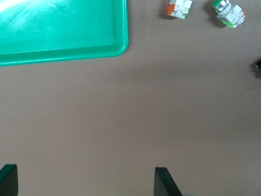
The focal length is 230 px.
[request] The gripper needs to line up with the white buttons @ (180, 3); what side-to-side move does that take? In cm, please.
[reply] right by 15.9 centimetres
[request] What is the remaining forward travel for the fingers to reach the white buttons @ (180, 3)? In cm, please.
[reply] roughly 29.1 centimetres
[request] What up/down adjustment of the end effector, in its own frame, centers it on the white buttons @ (180, 3)? In cm, please.
[reply] up by 20.5 centimetres
